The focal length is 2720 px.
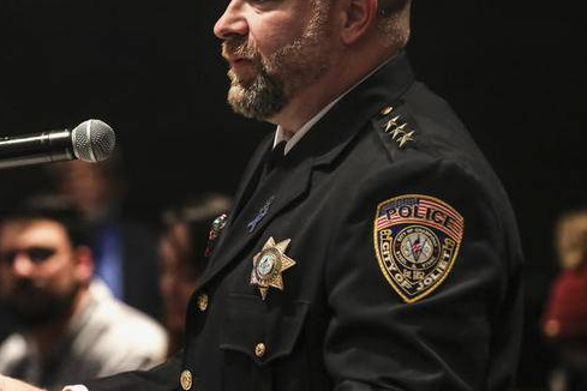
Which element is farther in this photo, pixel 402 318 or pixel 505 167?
pixel 505 167

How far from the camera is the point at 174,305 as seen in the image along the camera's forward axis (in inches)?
284

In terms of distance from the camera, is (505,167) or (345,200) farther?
(505,167)

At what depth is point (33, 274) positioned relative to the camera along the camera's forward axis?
23.7 feet

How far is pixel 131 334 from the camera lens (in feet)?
22.9

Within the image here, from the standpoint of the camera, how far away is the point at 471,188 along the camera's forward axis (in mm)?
3147

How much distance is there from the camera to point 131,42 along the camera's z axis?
10.7 meters

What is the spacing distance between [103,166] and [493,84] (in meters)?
1.62

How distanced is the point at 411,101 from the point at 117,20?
23.8 feet

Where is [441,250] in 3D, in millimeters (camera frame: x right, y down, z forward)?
(165, 61, 3050)

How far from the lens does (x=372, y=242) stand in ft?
10.2

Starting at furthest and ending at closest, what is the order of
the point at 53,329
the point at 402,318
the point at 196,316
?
the point at 53,329 > the point at 196,316 > the point at 402,318

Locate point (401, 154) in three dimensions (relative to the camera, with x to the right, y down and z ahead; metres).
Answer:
(0.13, -0.05, 3.24)

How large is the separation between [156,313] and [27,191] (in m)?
1.98

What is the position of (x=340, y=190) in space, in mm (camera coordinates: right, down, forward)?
(57, -7, 3307)

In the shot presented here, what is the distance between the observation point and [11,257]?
7311 millimetres

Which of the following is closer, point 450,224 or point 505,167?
point 450,224

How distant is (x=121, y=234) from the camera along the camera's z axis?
30.9ft

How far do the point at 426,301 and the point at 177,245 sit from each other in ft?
14.2

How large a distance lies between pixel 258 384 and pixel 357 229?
25 centimetres

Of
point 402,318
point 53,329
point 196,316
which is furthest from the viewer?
point 53,329

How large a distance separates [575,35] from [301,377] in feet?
22.0

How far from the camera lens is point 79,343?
710 cm
